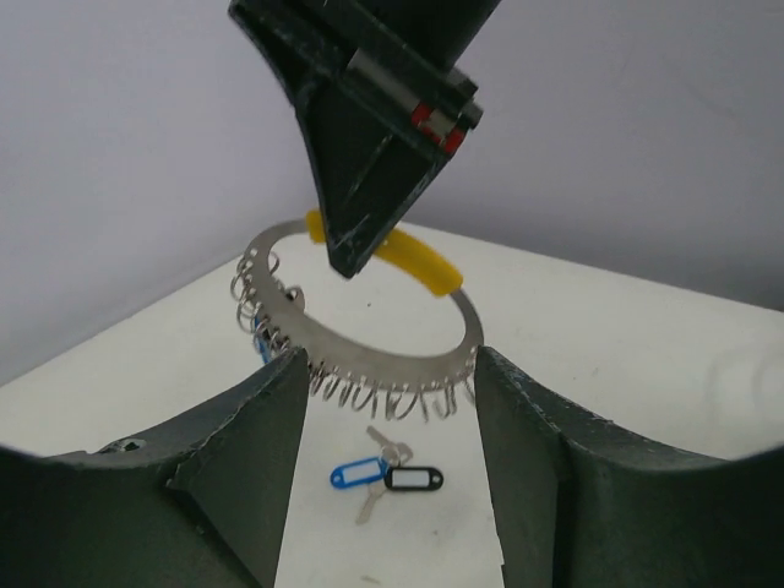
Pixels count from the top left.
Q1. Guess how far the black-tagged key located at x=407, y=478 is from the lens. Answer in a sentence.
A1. The camera is separated from the black-tagged key located at x=407, y=478 by 39 centimeters.

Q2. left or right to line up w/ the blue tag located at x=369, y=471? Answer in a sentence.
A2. The blue tag located at x=369, y=471 lies to the gripper's left.

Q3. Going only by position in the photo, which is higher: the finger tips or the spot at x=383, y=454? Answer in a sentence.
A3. The finger tips are higher in the photo.

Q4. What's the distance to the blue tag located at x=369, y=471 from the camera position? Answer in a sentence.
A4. Seen from the camera, the blue tag located at x=369, y=471 lies at a depth of 40 centimeters.

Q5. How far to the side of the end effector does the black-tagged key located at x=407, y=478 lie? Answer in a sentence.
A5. Seen from the wrist camera, the black-tagged key located at x=407, y=478 is offset from the fingertips by 1 centimeter right.

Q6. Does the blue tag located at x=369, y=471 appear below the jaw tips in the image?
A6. Yes.

